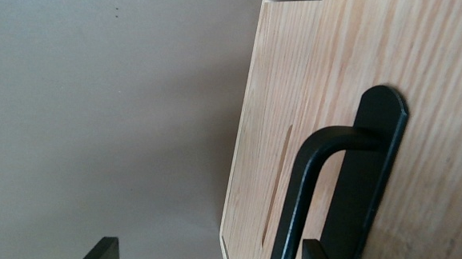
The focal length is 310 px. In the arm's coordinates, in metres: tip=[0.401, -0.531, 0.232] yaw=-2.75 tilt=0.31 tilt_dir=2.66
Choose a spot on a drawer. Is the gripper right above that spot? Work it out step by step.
Drawer: pixel (390, 171)
Where the gripper would land: (180, 99)
Error right in the image ~ 0.073 m
Error up in the image ~ 0.044 m, after correcting for the viewing angle (in raw pixels, the point is below the landing spot)
Image right, in the arm's axes = (cos(yaw), sin(yaw)) = (cos(-2.75), sin(-2.75)) = (-0.924, -0.382)
Image up, in the arm's axes = (-sin(yaw), cos(yaw)) = (0.382, -0.924)
Move = error right * image right + error up * image up = 0.073 * (-0.924, -0.382) + 0.044 * (0.382, -0.924) = (-0.051, -0.069) m
Target = tip + move = (0.401, -0.531) + (-0.051, -0.069) = (0.350, -0.600) m
Distance to move = sqrt((-0.051)**2 + (-0.069)**2) = 0.086 m
Lined up (within 0.02 m)? 0.086 >= 0.02, so no
